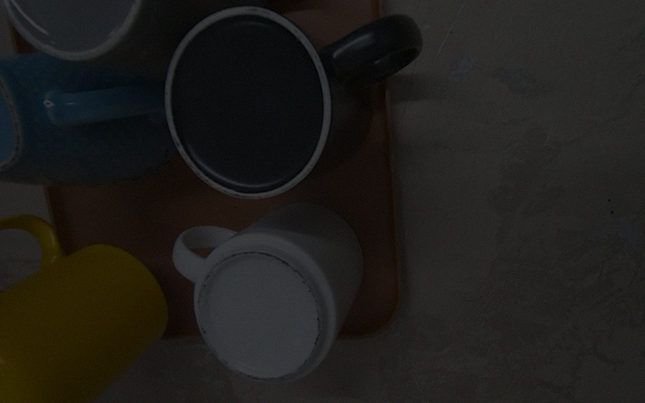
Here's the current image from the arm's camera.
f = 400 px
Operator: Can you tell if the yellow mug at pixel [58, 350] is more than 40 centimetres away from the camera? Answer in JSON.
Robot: {"value": false}
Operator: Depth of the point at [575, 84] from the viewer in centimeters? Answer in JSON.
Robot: {"value_cm": 22.6}
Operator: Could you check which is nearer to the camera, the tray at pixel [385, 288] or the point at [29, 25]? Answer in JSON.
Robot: {"value": "point at [29, 25]"}
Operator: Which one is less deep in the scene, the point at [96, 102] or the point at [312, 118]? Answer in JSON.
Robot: {"value": "point at [312, 118]"}
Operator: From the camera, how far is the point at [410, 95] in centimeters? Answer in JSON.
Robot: {"value_cm": 25.6}
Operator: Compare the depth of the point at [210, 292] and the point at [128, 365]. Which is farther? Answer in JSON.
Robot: {"value": "point at [128, 365]"}
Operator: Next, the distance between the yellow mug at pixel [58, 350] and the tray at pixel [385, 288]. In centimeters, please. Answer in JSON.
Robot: {"value_cm": 19.3}
